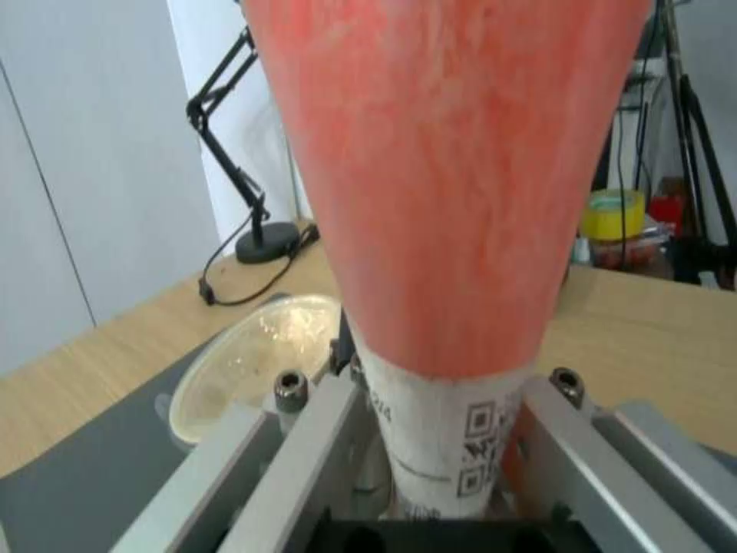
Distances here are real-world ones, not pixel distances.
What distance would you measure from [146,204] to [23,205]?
0.881 feet

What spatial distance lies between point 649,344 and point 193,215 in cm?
120.0

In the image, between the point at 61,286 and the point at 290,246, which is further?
the point at 61,286

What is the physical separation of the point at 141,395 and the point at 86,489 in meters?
0.118

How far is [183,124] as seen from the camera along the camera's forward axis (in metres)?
1.145

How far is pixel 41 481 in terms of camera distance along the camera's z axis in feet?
1.343

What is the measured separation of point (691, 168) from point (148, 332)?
2.399 meters

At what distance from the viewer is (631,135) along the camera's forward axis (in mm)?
1353

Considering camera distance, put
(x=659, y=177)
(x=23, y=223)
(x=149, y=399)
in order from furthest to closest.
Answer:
(x=659, y=177)
(x=23, y=223)
(x=149, y=399)

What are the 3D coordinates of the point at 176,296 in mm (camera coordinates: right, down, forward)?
(-374, 24, 726)

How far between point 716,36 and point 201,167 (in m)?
2.595

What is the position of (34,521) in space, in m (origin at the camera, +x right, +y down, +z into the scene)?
(-0.330, 0.178, 0.369)

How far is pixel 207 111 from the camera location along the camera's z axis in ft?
2.703

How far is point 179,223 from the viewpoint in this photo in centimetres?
117.2

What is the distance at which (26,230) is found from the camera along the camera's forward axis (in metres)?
0.905

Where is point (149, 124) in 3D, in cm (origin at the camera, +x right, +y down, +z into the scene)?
(-63.6, -33.9, 107.4)

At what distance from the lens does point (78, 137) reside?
3.128ft

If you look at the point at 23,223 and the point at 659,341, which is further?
the point at 23,223

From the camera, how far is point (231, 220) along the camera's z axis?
3.975 ft

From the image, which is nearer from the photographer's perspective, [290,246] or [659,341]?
[659,341]

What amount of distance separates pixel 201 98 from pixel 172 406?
2.088 ft

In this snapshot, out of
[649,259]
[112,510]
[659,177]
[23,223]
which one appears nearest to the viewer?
[112,510]

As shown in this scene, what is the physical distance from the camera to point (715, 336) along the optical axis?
0.412 meters
